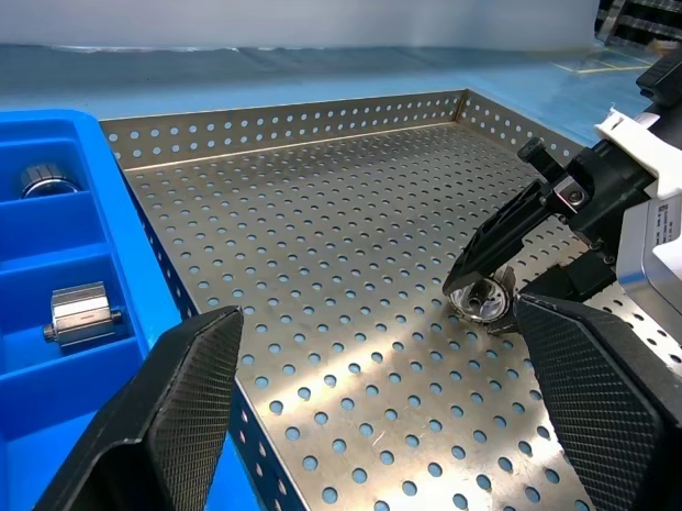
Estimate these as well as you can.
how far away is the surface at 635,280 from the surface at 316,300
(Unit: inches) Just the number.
6.1
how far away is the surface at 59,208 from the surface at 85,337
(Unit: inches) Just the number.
3.4
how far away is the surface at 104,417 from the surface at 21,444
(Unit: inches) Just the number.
5.3
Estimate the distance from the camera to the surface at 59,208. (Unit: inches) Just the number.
8.8
